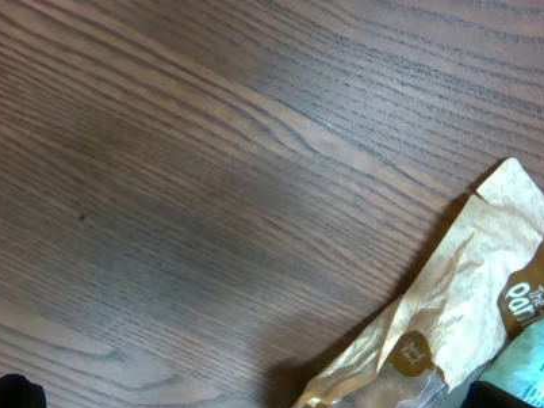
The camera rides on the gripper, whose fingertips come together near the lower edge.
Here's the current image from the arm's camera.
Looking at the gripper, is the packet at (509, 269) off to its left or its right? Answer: Should be right.
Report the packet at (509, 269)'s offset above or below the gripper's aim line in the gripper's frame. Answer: You'd move 3.6 cm down.
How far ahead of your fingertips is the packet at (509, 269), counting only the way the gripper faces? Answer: 12.2 cm in the pointing direction.
